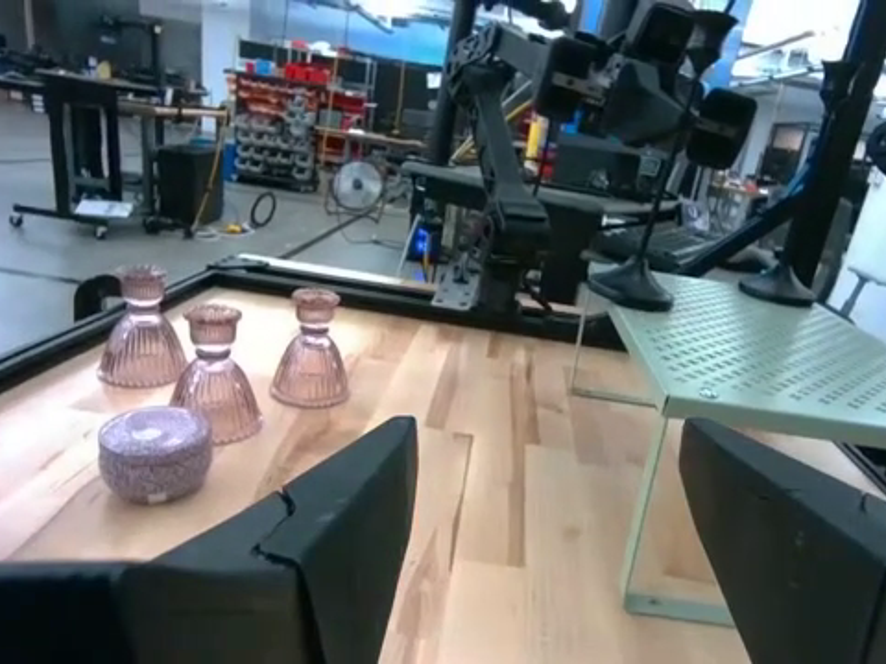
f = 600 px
Is the pink bell-shaped holder located at 311,384 on the left or right of the gripper as seen in the photo?
A: left B: right
Answer:
A
Which direction, left or right, aligns the end effector with the black holder located at 626,284?
A: right B: left
Answer:
A
What forward distance along the approach axis separates the fingertips from the pink bell-shaped holder located at 311,384?
A: 225 mm B: 356 mm
Answer:
B
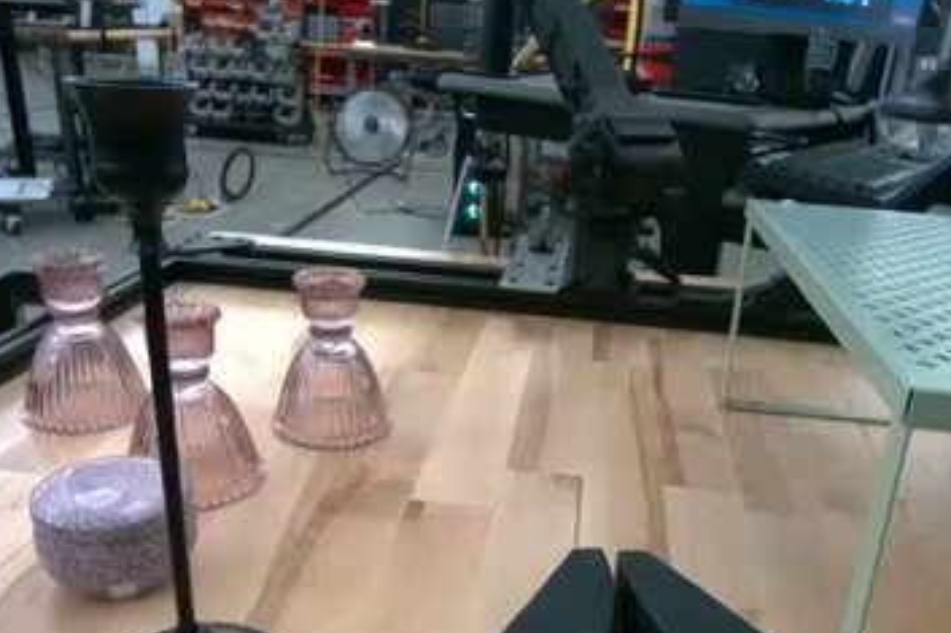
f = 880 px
Is the pink bell-shaped holder located at 332,416 on the left or right of the gripper as seen in the photo?
A: left B: right
Answer:
A
What forward distance along the approach axis separates the fingertips from the pink bell-shaped holder located at 332,416?
A: 1364 mm B: 357 mm C: 183 mm D: 698 mm
Answer:
B
